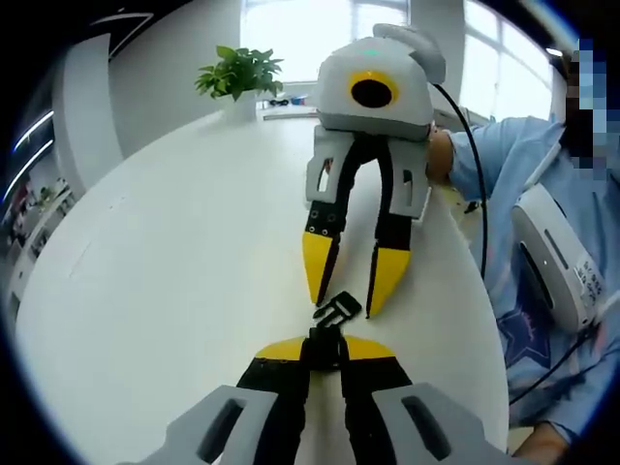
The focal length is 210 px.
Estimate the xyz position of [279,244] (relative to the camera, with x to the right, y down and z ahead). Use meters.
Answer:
(-0.036, 0.001, 0.184)

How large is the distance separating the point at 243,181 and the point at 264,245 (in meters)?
0.141

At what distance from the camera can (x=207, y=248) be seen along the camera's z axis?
179 millimetres

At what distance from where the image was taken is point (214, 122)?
74.0 centimetres

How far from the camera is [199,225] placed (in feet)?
0.671

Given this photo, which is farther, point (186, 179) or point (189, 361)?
point (186, 179)

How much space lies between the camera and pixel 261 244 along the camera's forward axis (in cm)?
18.4

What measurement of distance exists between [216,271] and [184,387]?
101 mm

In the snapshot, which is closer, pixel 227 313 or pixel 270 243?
pixel 227 313

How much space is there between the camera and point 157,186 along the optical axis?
29.1cm

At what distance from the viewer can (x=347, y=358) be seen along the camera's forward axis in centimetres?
8.2

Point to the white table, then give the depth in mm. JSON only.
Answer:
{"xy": [174, 281], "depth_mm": 150}

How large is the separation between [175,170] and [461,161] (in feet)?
1.772

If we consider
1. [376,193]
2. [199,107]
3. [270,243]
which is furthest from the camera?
[199,107]

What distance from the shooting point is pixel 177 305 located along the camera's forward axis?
0.134 meters

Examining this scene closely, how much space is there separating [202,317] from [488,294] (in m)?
0.284

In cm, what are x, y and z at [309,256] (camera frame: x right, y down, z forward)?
(-0.6, 0.8, 12.8)

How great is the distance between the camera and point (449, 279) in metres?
0.154
